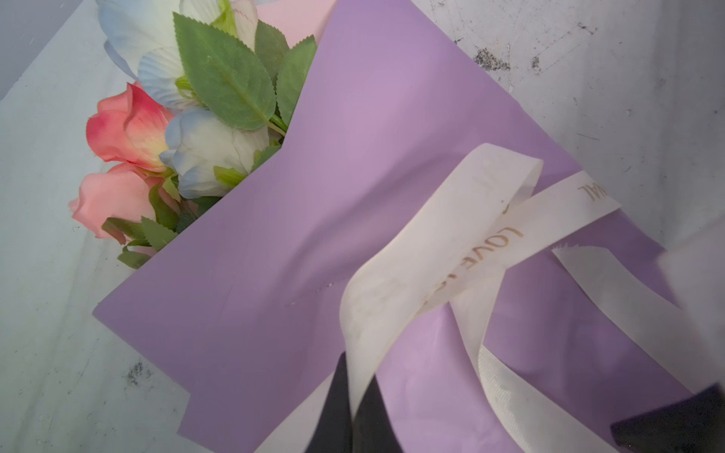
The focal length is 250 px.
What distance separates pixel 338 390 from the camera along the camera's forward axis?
75 millimetres

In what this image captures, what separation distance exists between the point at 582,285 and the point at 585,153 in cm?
8.9

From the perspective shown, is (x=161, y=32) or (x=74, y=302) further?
(x=74, y=302)

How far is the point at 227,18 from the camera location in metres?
0.14

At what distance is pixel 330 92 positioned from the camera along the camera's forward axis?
155 mm

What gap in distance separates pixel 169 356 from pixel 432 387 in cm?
14.7

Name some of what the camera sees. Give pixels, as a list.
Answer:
- cream ribbon [451, 219]

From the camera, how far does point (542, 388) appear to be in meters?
0.13

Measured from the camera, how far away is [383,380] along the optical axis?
0.14 metres

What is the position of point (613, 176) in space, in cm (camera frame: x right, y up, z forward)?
(17.1, 2.9, 16.9)

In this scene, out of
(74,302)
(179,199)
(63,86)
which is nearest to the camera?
(179,199)

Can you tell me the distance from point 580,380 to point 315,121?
195 mm

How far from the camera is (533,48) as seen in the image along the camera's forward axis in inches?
7.51

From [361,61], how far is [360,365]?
156 mm

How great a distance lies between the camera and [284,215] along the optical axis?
0.486 feet

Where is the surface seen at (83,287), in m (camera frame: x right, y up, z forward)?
(-0.234, -0.051, 0.219)

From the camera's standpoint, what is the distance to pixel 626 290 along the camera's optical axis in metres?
0.14

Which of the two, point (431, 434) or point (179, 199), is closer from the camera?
point (431, 434)
